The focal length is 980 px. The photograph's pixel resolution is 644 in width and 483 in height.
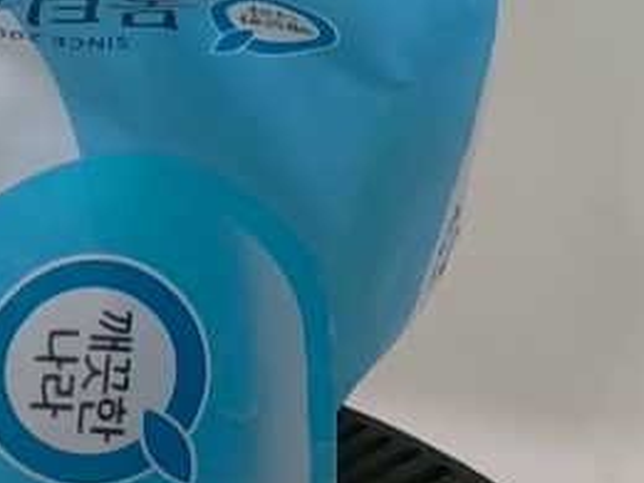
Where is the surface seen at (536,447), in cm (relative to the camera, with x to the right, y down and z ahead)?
(4.6, 4.5, 21.7)

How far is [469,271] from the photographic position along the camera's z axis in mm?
213

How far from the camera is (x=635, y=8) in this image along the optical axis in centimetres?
21.3

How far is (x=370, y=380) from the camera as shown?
212 millimetres

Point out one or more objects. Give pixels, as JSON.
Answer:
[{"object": "wet wipes pack", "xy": [105, 355]}]

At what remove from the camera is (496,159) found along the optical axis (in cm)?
21.2

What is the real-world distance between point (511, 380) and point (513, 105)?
58 mm

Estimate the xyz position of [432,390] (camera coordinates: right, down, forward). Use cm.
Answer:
(2.3, 3.2, 21.4)

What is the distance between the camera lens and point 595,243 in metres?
0.22

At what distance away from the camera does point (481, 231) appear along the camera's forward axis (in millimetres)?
213

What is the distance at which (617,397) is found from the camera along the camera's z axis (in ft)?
0.72

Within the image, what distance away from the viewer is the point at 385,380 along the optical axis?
0.698ft
